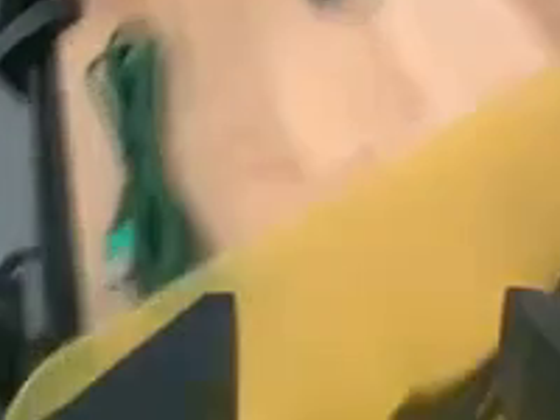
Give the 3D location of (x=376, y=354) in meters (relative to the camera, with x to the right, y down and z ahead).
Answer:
(0.027, 0.041, 0.259)

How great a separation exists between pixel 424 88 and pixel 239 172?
3.05 inches

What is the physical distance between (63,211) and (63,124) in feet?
0.192

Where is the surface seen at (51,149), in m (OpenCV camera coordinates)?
(-0.106, -0.028, 0.425)

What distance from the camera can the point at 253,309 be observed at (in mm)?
252

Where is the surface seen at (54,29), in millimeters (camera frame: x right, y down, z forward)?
(-120, -97, 484)

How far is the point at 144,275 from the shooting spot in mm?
327

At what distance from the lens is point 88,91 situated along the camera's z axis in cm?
43.4

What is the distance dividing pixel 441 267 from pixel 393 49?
0.119 m

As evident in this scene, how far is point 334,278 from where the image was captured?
25.0cm

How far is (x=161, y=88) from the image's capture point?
0.407m

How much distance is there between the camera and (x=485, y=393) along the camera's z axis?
0.740 ft

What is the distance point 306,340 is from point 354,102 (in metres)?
0.110

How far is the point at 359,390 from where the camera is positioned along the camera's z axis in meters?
0.260

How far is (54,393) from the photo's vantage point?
240 mm

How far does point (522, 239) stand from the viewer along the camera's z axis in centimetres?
24.7

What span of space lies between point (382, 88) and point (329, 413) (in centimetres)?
12.7
